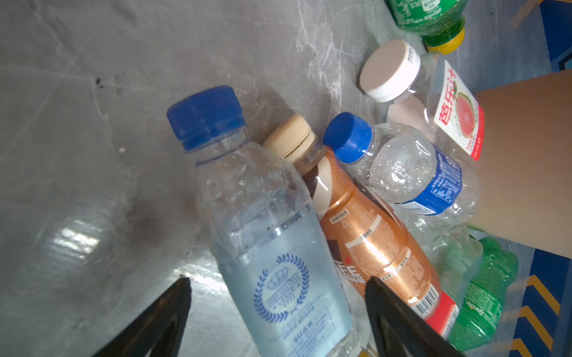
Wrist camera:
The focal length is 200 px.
Query: so is the brown bottle near (365, 228) left of the tool tip or what
Result: No.
